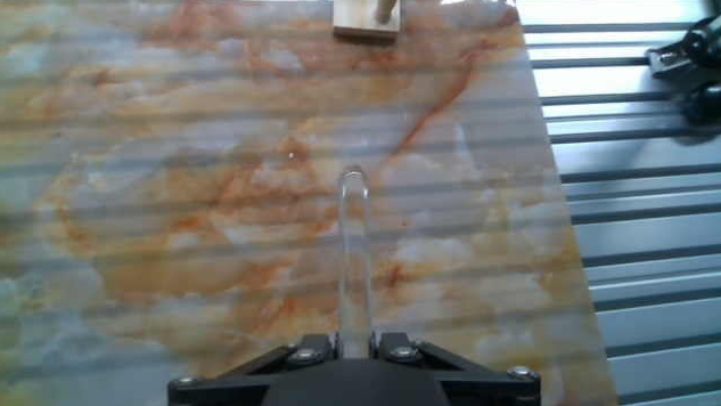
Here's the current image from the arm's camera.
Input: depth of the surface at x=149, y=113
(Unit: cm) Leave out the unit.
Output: 45.2
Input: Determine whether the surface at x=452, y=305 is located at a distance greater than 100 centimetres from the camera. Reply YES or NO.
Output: NO
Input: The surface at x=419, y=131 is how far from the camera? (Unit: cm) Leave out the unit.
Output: 47.9
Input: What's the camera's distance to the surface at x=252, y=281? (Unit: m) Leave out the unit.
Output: 0.427
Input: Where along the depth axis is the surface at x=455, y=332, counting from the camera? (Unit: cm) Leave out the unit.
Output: 43.6
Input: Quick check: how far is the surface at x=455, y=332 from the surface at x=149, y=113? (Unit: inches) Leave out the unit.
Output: 12.8
